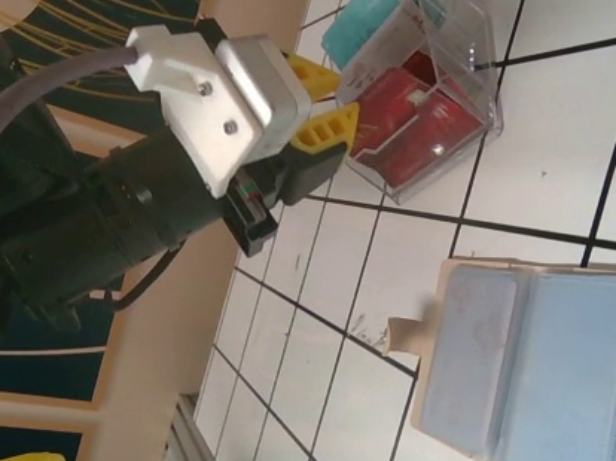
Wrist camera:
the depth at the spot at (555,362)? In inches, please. 10.0
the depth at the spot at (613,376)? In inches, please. 9.0
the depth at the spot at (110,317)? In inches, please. 29.8
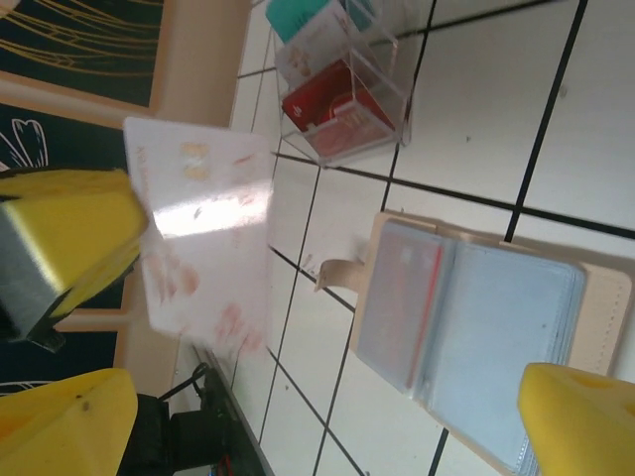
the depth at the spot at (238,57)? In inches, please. 23.6
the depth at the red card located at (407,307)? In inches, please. 9.2
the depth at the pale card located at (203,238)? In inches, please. 5.3
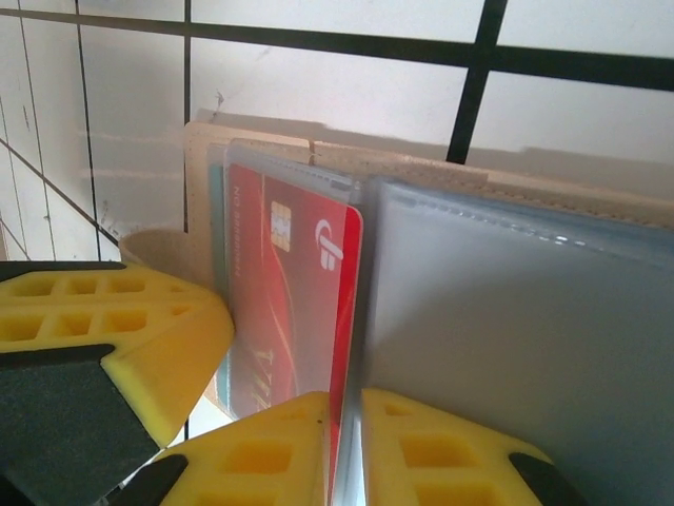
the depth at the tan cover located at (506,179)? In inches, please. 2.7
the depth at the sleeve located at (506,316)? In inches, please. 2.6
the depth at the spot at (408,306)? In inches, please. 3.1
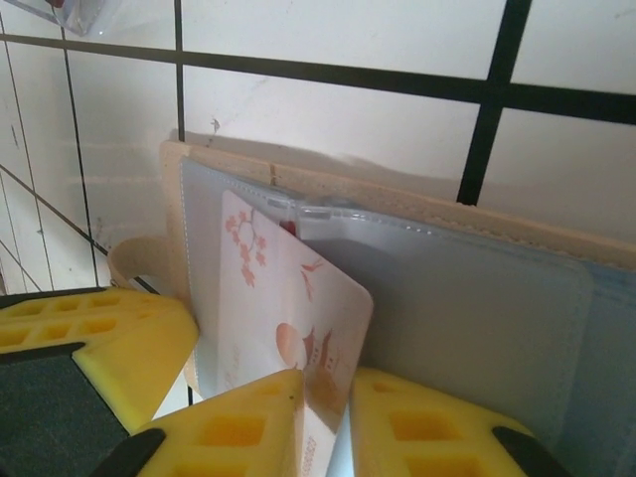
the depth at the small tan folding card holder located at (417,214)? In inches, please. 3.0
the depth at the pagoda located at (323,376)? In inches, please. 3.5
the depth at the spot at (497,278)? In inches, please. 2.6
